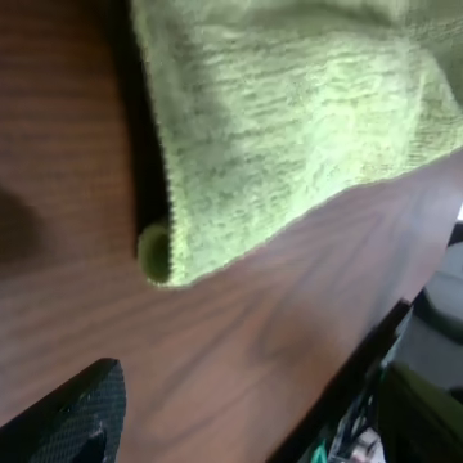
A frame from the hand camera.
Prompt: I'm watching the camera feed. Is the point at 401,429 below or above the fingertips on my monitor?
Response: Below.

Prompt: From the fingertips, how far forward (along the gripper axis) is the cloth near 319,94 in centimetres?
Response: About 8 cm.

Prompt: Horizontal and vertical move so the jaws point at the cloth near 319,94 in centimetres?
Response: Right 3 cm, up 5 cm.

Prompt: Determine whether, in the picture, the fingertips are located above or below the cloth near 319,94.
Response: Below.

